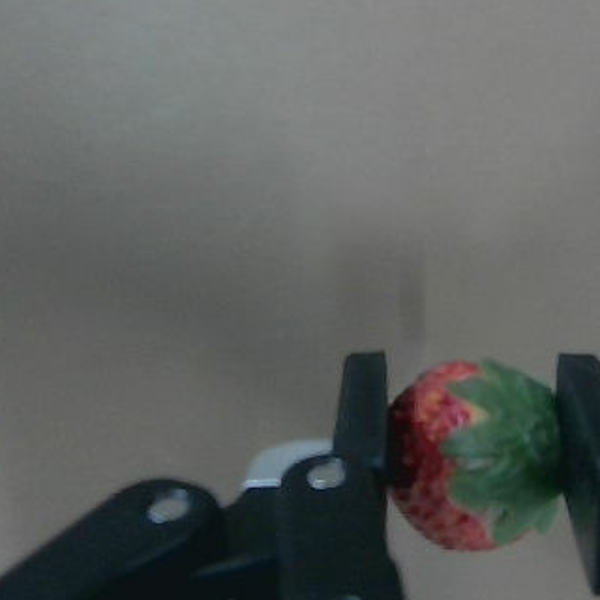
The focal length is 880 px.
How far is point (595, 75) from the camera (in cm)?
16.4
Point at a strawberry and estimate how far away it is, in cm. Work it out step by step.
Pixel: (473, 428)
Opposite edges: (474, 364), (474, 550)
Span in pixels = 550 − 364 = 186 px
Real span ≈ 3.0 cm
Distance = focal length × real span ÷ span in pixels = 880 × 3.0 ÷ 186 = 14.2 cm
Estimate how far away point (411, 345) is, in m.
0.18
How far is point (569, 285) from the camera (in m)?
0.17
